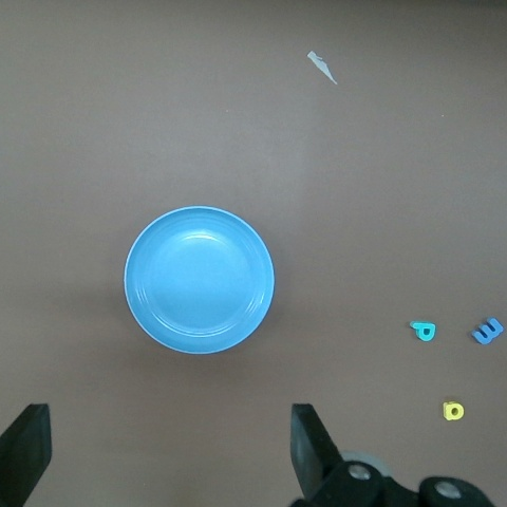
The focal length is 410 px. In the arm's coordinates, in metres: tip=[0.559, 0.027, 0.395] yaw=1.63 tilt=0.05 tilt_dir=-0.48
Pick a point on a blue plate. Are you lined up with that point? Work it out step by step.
Blue plate: at (200, 279)
Where the gripper would land: (197, 265)
Offset right in the picture ≈ 0.003 m
Offset up in the picture ≈ -0.018 m
Picture right, in the arm's axes = (cos(yaw), sin(yaw)) = (cos(1.63), sin(1.63)) = (-0.059, 0.998)
Picture up, in the arm's axes = (-sin(yaw), cos(yaw)) = (-0.998, -0.059)
Move = offset right * picture right + offset up * picture up = 0.003 * (-0.059, 0.998) + (-0.018) * (-0.998, -0.059) = (0.018, 0.004) m
Target = tip + move = (0.559, 0.027) + (0.018, 0.004) = (0.577, 0.031) m
Length of the move = sqrt(0.018^2 + 0.004^2) = 0.018 m
Lined up (within 0.02 m)? 0.018 < 0.02, so yes
